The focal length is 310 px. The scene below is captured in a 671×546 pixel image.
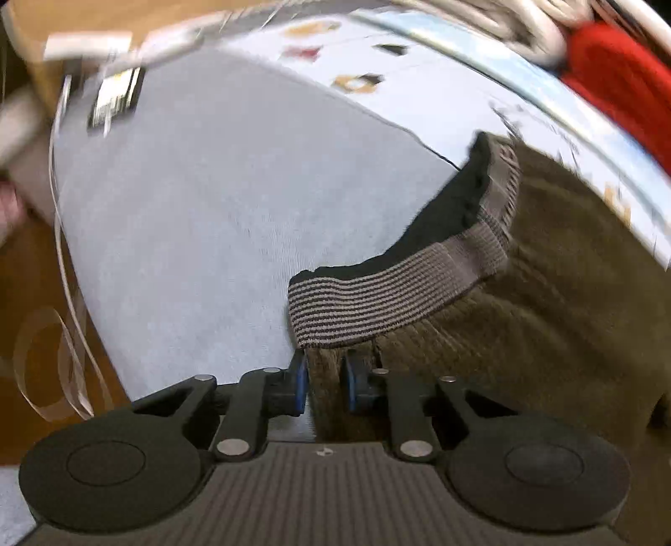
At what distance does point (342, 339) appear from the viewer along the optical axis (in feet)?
0.534

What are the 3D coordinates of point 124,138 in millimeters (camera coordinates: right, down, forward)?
(-251, -174, 297)

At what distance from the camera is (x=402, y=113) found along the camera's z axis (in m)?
0.329

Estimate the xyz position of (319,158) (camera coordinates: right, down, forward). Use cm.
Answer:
(-0.8, -11.4, 27.8)

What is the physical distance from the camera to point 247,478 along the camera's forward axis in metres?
0.051

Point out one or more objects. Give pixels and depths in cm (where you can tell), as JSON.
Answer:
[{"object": "pale blue-grey bed cover", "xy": [218, 202], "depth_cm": 24.8}, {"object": "red cloth", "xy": [621, 84]}]

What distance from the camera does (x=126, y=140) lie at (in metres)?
0.295

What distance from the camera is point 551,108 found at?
0.405 metres

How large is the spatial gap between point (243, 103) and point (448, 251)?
29.3 centimetres

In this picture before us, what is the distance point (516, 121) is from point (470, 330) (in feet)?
1.239

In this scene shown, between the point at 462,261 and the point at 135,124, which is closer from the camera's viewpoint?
the point at 462,261

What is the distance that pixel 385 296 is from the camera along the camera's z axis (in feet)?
0.586

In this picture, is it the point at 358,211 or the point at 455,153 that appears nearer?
the point at 358,211

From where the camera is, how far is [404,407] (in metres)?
0.079

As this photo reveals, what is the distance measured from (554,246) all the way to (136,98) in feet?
1.805

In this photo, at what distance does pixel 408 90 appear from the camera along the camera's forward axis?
14.24 inches

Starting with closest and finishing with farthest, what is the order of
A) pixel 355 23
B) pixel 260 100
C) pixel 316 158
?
pixel 316 158 → pixel 260 100 → pixel 355 23

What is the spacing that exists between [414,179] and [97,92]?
1.854ft
